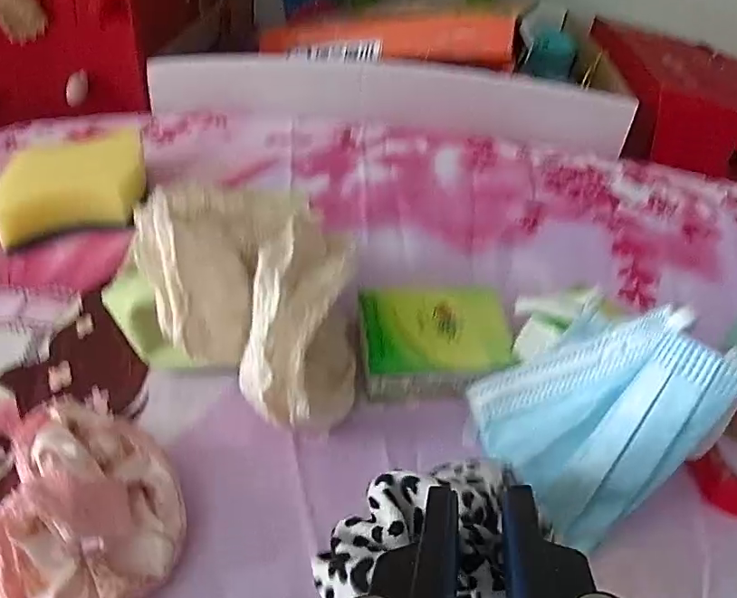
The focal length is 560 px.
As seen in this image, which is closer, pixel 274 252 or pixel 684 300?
pixel 274 252

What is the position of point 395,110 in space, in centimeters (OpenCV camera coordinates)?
(1.7, -14.8, 42.1)

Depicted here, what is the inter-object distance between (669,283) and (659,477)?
168 mm

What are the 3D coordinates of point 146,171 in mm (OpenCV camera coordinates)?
(-150, -87, 346)

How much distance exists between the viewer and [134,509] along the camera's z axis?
0.538 feet

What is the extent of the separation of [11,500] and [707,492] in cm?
25.6

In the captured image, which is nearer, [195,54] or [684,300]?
[684,300]

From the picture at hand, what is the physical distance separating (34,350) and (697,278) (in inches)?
14.58

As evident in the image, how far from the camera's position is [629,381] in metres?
0.17

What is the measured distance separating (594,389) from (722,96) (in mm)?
453

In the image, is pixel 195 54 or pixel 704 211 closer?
pixel 704 211

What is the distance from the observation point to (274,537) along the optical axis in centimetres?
18.0

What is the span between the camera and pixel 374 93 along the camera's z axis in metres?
0.41

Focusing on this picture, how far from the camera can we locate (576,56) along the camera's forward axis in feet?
1.85

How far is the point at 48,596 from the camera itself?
13.5 cm

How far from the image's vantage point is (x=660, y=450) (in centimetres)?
15.7

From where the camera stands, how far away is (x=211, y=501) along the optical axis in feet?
0.62
